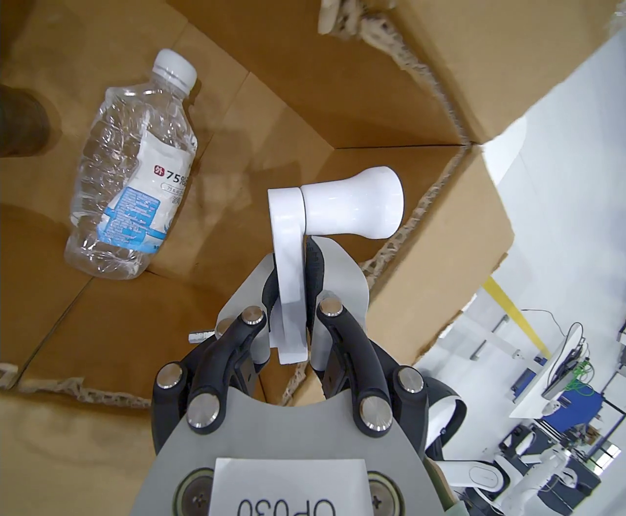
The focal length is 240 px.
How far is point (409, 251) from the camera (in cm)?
14.9
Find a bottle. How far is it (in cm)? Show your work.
Position in the image: (130, 171)
Edge pixels: (98, 277), (173, 51)
Apparent span = √((173 - 98)² + (277 - 51)²) = 238 px
Real span ≈ 18.7 cm
Distance from the camera = focal length · real span / apparent span = 240 · 18.7 / 238 = 18.9 cm
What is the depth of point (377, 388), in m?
0.063
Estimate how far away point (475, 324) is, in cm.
184.1
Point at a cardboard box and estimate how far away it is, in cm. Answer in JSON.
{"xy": [367, 74], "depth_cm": 12.6}
